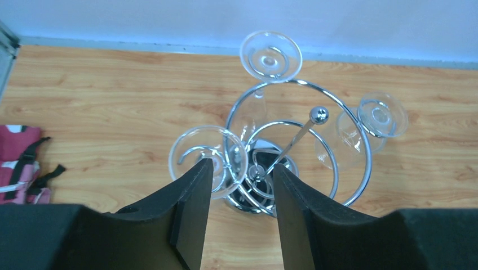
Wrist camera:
* **the round chrome ball knob seen at (319, 112) distance from fingertips:** 70 mm
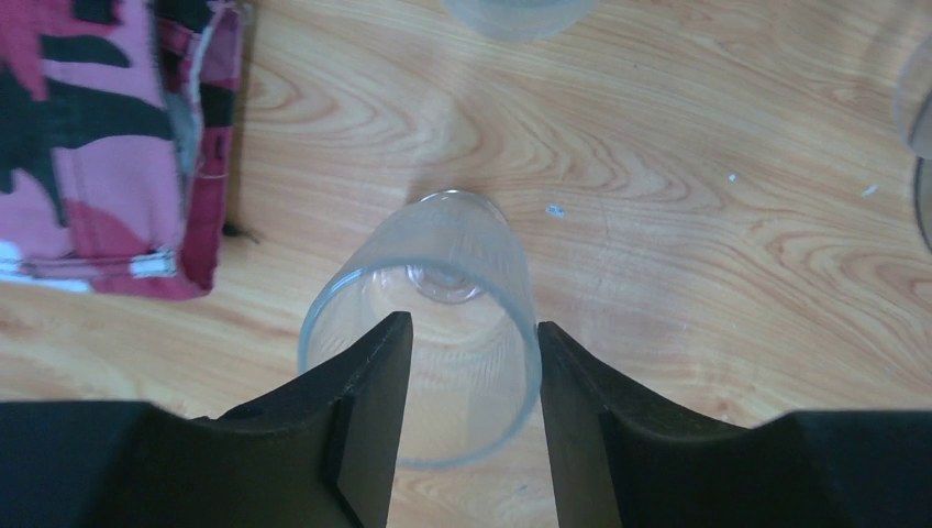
* **the pink camouflage cloth seen at (121, 66) distance from fingertips:** 160 mm
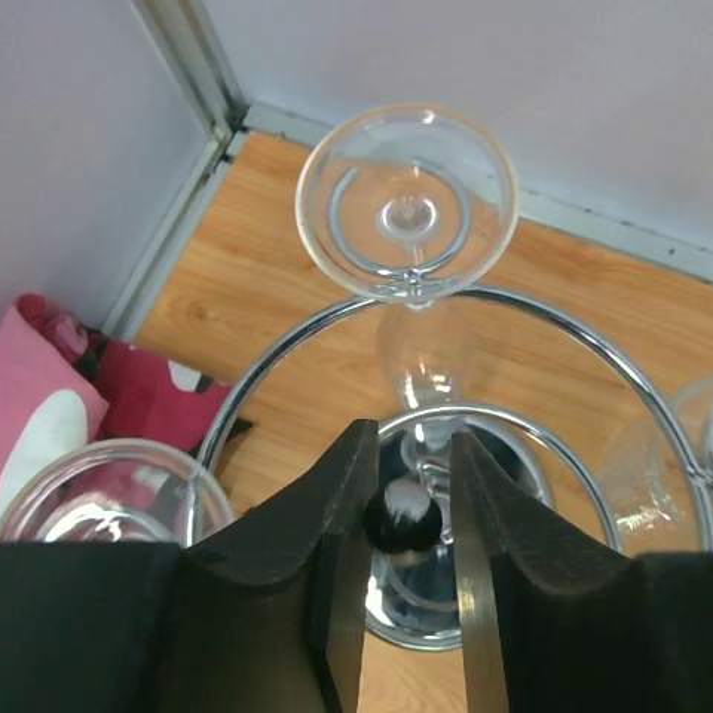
* **the pink patterned cloth seen at (64, 389) distance from fingertips:** 281 mm
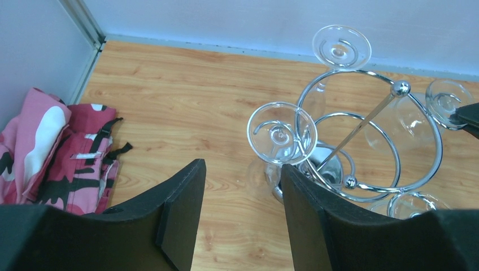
* **the round chrome ball knob seen at (401, 86) distance from fingertips:** 143 mm
